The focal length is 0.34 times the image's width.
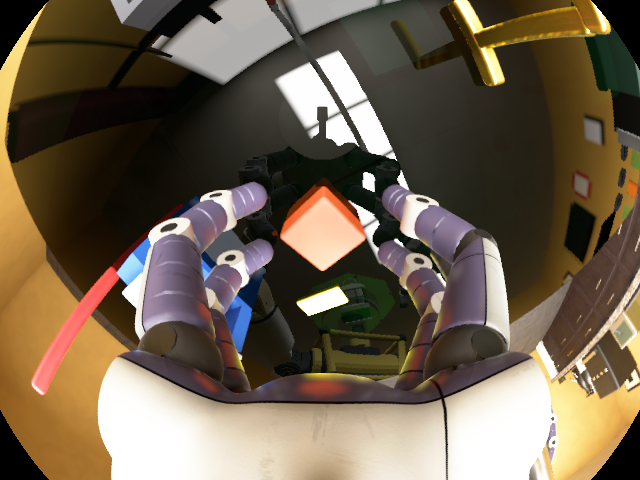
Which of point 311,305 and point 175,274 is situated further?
point 311,305

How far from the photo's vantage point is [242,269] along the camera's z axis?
183 mm

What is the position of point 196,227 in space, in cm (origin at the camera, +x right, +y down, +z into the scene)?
(-7.4, -0.8, 11.7)

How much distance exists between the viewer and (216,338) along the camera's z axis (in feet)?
0.366

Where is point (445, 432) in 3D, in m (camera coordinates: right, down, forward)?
(0.026, 0.039, 0.027)

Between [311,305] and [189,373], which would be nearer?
[189,373]

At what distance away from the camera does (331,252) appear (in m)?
0.195

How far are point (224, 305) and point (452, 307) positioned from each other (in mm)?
149

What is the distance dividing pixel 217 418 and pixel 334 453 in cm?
2.7

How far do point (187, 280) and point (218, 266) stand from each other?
10.4 centimetres

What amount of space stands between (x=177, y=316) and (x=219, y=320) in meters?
0.079

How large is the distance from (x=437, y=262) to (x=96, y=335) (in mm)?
4263

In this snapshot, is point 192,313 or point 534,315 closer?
point 192,313

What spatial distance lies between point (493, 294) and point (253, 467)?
0.086 metres

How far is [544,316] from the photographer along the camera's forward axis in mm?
1765

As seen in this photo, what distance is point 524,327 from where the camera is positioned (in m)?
1.823

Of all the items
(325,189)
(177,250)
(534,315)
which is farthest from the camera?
(534,315)

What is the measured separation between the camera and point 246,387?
0.314ft

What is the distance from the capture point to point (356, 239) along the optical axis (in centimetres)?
18.7

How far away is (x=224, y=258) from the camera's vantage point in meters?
0.182

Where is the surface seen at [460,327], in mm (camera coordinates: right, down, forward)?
(46, 29, 57)

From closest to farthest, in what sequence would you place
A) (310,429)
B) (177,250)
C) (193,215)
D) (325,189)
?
1. (310,429)
2. (177,250)
3. (193,215)
4. (325,189)

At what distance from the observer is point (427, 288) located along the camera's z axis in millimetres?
152
